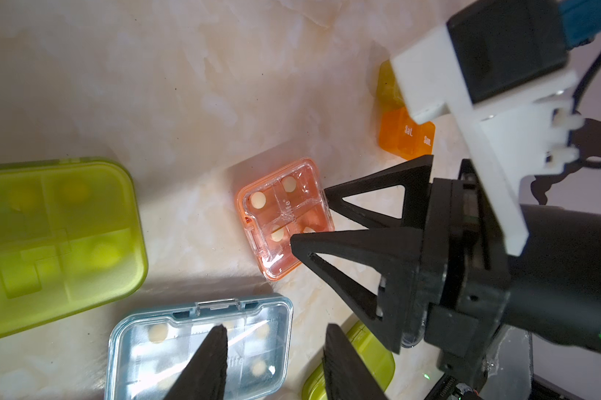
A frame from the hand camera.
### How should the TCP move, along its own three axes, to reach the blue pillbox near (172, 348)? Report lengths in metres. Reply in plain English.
You'd move 0.058 m left, 0.049 m down and 0.032 m forward.

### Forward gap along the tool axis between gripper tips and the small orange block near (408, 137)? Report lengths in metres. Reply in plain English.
The small orange block near (408, 137): 0.180 m.

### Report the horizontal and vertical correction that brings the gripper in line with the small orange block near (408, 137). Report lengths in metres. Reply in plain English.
Go 0.134 m right and 0.034 m up.

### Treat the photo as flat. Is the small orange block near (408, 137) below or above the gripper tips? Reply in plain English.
In the photo, the small orange block near (408, 137) is above the gripper tips.

